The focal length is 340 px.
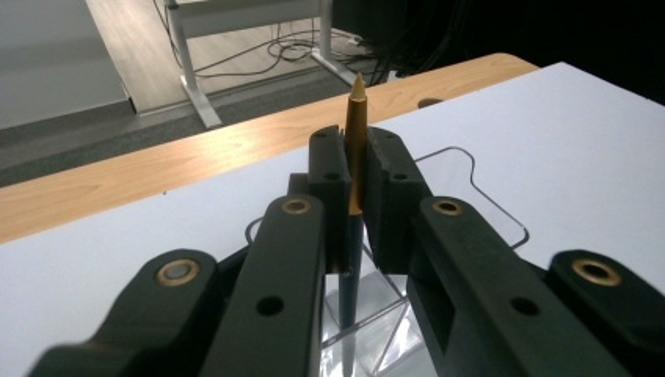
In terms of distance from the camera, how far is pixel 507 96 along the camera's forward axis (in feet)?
1.478

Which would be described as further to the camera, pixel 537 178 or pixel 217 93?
pixel 217 93

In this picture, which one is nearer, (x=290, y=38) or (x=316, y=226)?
(x=316, y=226)

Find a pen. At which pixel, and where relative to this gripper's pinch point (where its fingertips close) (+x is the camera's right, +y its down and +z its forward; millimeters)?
[355,148], offset (3, -8, 0)

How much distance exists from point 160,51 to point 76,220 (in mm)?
2151

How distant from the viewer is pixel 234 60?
2007mm

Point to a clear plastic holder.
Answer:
[461,181]

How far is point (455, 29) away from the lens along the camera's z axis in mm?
1422

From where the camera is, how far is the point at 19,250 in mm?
245

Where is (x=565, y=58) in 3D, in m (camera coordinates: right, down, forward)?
(0.802, -0.446, 1.161)

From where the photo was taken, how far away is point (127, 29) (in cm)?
226.1

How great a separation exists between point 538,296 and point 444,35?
1700 millimetres

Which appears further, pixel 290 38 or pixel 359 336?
pixel 290 38

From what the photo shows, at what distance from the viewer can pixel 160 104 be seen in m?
1.617

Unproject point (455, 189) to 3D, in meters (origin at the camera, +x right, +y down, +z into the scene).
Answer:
(0.073, 0.000, 0.200)

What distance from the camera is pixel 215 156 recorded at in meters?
0.366

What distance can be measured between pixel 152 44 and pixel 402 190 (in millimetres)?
2488

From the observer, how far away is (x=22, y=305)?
217 millimetres

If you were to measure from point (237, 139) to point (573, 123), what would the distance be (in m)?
0.403
